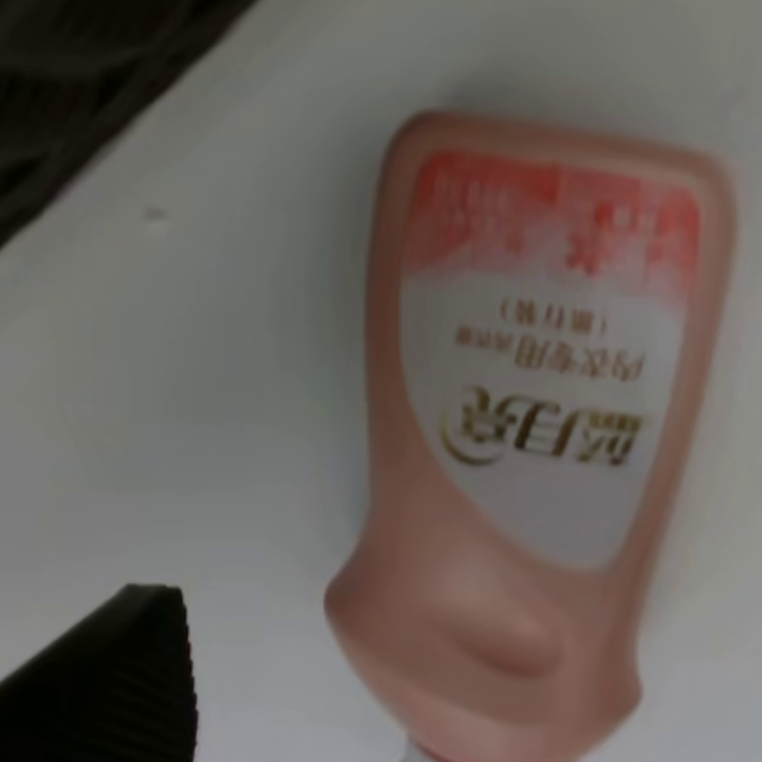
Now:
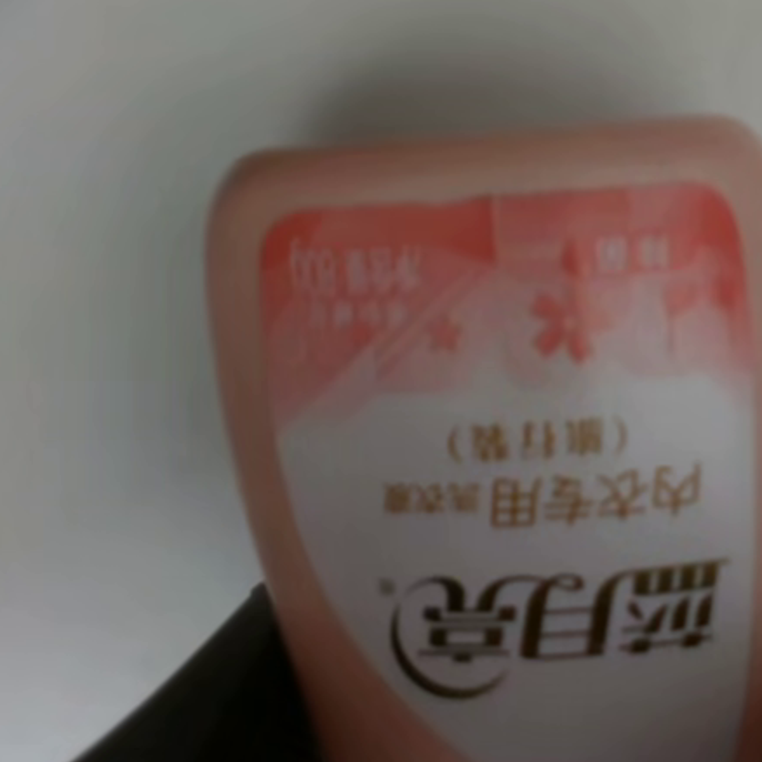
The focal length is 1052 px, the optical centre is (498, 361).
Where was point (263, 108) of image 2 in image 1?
[381, 135]
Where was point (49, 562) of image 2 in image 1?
[226, 443]
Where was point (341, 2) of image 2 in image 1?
[434, 67]
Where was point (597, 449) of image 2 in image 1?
[587, 331]
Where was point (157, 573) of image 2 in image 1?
[299, 451]
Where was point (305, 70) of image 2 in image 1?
[409, 111]
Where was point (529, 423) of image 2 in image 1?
[551, 306]
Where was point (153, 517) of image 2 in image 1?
[298, 411]
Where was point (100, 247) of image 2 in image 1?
[271, 227]
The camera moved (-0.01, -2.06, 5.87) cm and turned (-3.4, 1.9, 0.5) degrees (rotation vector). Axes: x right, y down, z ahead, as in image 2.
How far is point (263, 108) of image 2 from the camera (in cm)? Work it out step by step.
In image 1: (381, 135)
Lens distortion: small
Without the rotation = (381, 135) rotated by (3.4, -1.9, -0.5) degrees = (341, 69)
Parallax in x = 341 - 263 = 78 px
Pixels from centre = 341 - 498 = -157 px
Depth = (focal length × move right - pixels from centre × move ahead) / parallax = (1052 × (-0.01) - (-157) × 5.87) / 78 = (-10.52 - (-921.59)) / 78 = 911.07 / 78 = 11.7 cm
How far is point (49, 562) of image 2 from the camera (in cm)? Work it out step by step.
In image 1: (226, 443)
Lens distortion: small
Without the rotation = (226, 443) rotated by (3.4, -1.9, -0.5) degrees = (190, 383)
Parallax in y = 383 - 562 = -179 px
Pixels from centre = 383 - 361 = 22 px
Depth = (focal length × move down - pixels from centre × move ahead) / parallax = (1052 × (-2.06) - 22 × 5.87) / (-179) = (-2167.12 - 129.14) / (-179) = -2296.26 / (-179) = 12.8 cm
